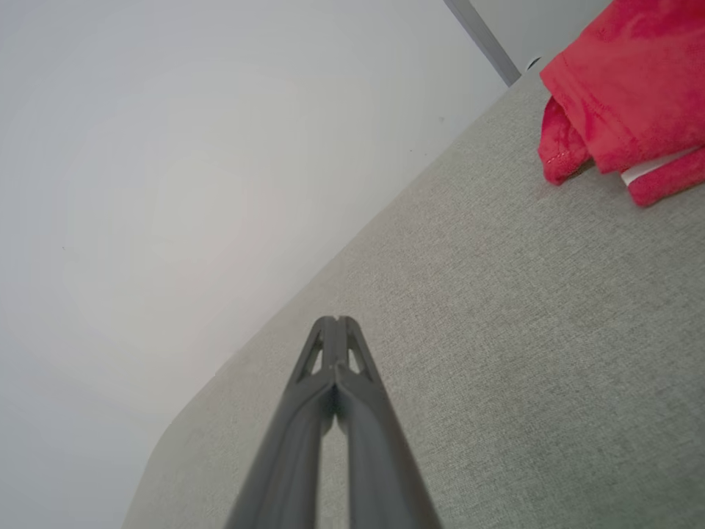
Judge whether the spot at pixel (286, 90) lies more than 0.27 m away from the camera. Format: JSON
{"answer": true}

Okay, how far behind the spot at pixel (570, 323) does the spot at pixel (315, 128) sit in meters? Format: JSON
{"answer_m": 0.345}

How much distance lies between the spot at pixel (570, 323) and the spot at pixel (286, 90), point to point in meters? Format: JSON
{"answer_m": 0.463}

